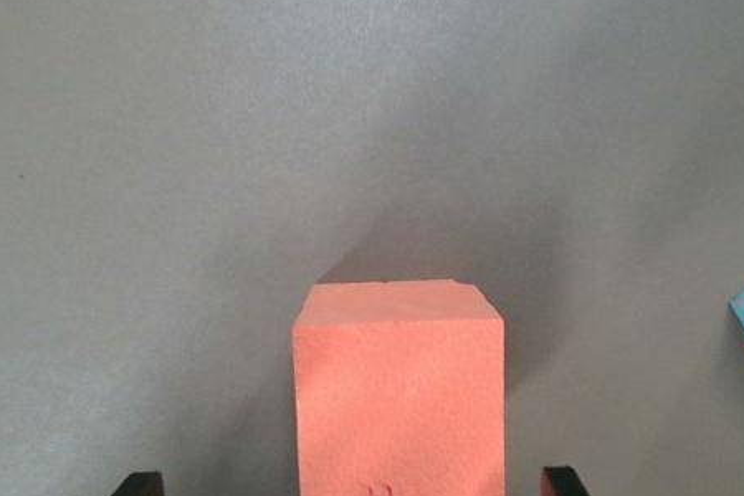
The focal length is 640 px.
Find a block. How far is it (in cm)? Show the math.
Pixel: (399, 361)
Edges: (296, 404), (503, 397)
Size in pixels = √((503 − 296)² + (404 − 397)²) = 207 px
Actual size ≈ 5.9 cm
Depth = focal length × actual size ÷ size in pixels = 640 × 5.9 ÷ 207 = 18.2 cm
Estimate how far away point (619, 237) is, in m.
0.24
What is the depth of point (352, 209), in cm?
23.2
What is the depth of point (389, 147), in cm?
23.0
